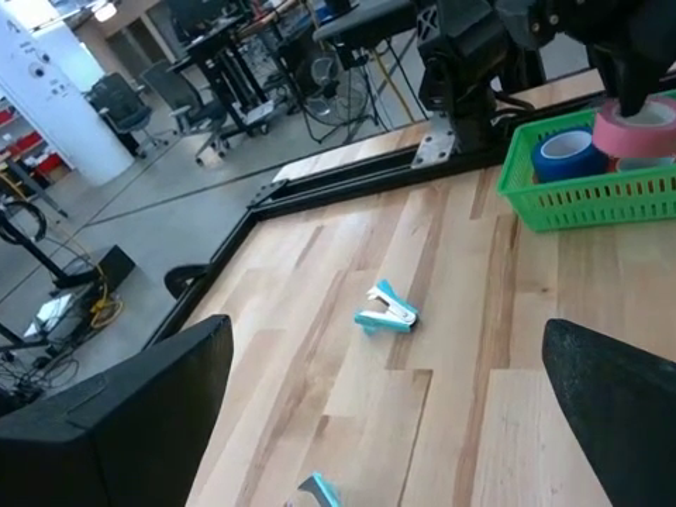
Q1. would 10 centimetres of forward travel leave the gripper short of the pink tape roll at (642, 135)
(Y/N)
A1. Y

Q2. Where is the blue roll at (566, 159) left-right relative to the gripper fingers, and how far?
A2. Roughly 0.178 metres to the right.

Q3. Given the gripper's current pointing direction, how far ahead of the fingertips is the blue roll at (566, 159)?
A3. The blue roll at (566, 159): 0.303 metres.

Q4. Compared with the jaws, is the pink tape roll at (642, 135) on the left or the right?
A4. Right, no doubt.

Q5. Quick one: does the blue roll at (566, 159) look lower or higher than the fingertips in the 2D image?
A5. In the 2D image, the blue roll at (566, 159) appears higher than the fingertips.

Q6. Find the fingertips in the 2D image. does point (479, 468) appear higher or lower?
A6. Point (479, 468) is lower in the 2D image.

